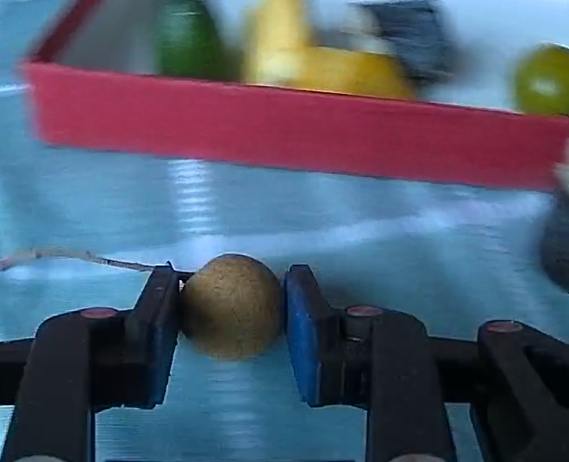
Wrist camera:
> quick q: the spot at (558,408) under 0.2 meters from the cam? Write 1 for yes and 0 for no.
1
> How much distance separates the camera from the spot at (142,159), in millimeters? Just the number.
221
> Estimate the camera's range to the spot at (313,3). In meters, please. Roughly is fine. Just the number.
0.31
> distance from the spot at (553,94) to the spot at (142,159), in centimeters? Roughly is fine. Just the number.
15
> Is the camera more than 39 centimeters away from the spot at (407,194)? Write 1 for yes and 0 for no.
0
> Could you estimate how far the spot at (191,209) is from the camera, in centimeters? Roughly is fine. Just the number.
20
